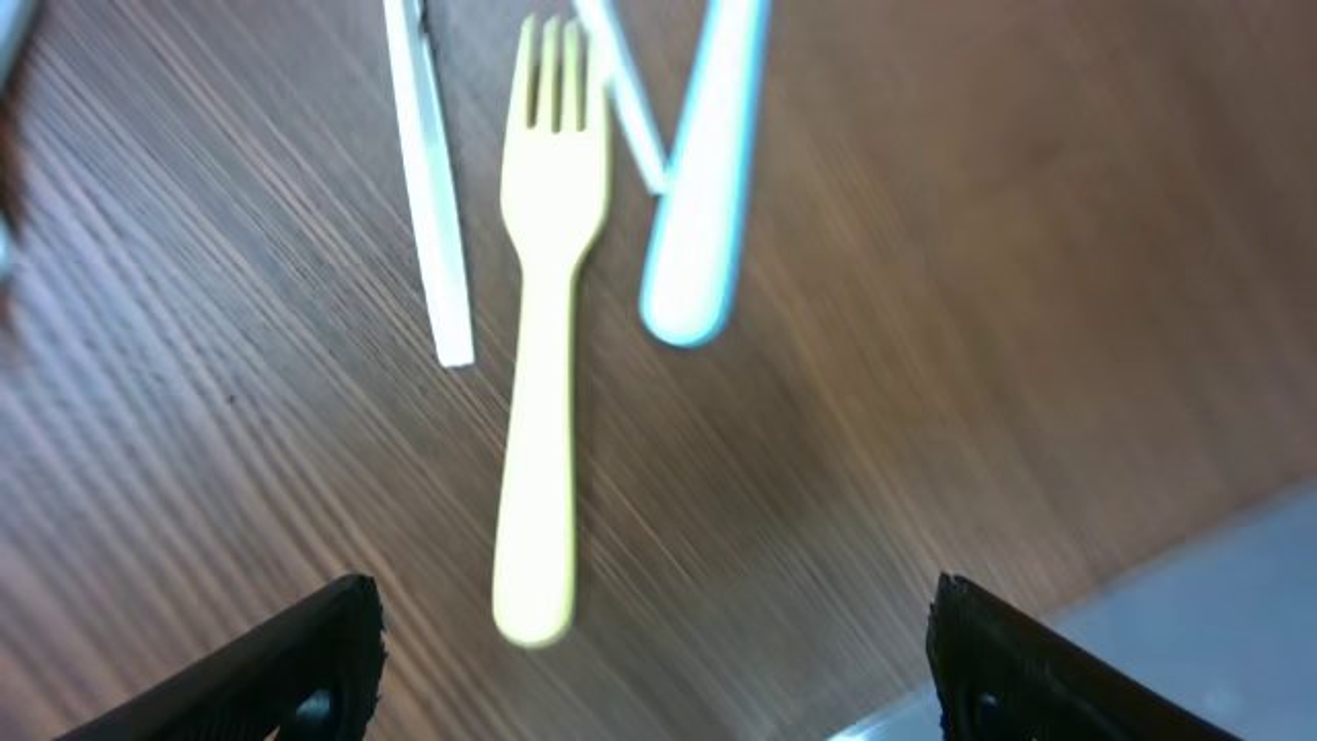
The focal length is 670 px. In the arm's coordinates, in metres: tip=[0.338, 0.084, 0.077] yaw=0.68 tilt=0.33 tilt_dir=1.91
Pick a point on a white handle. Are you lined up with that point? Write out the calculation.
White handle: at (538, 517)
Spot straight below the gripper: (619, 446)
Gap right in the image ≈ -0.022 m
Gap up in the image ≈ -0.018 m
Image right, in the arm's axes = (cos(yaw), sin(yaw)) = (cos(0.68), sin(0.68)) = (0.778, 0.629)
Image up, in the arm's axes = (-sin(yaw), cos(yaw)) = (-0.629, 0.778)
Move = gap right × image right + gap up × image up = -0.022 × (0.778, 0.629) + (-0.018) × (-0.629, 0.778) = (-0.006, -0.028) m
Target = tip + move = (0.338, 0.084) + (-0.006, -0.028) = (0.332, 0.056) m
Distance to move = √((-0.006)² + (-0.028)²) = 0.029 m
Lined up (within 0.02 m)? 0.029 ≥ 0.02, so no
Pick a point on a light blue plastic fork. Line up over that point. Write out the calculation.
Light blue plastic fork: at (688, 285)
Spot straight below the gripper: (619, 446)
Gap right in the image ≈ 0.017 m
Gap up in the image ≈ 0.044 m
Image right, in the arm's axes = (cos(yaw), sin(yaw)) = (cos(0.68), sin(0.68)) = (0.778, 0.629)
Image up, in the arm's axes = (-sin(yaw), cos(yaw)) = (-0.629, 0.778)
Move = gap right × image right + gap up × image up = 0.017 × (0.778, 0.629) + 0.044 × (-0.629, 0.778) = (-0.014, 0.045) m
Target = tip + move = (0.338, 0.084) + (-0.014, 0.045) = (0.324, 0.129) m
Distance to move = √((-0.014)² + 0.045²) = 0.047 m
Already lined up (within 0.02 m)? 0.047 ≥ 0.02, so no
